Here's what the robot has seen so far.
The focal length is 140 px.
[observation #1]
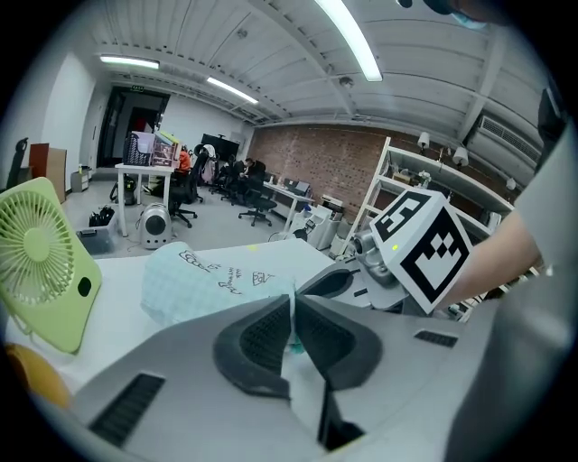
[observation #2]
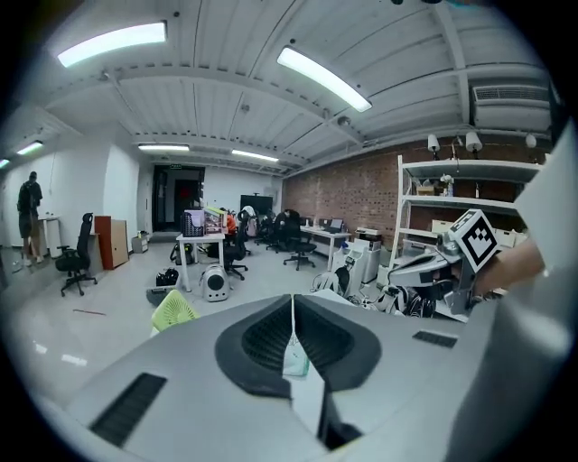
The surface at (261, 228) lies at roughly 4.5 meters from the camera.
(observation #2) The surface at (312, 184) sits 3.9 meters from the camera.
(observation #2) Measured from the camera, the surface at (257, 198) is 4.7 meters away.
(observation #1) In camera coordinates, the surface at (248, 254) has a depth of 0.3 meters.
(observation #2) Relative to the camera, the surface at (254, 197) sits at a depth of 4.7 meters.
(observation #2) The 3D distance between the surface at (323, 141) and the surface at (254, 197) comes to 2.8 meters.
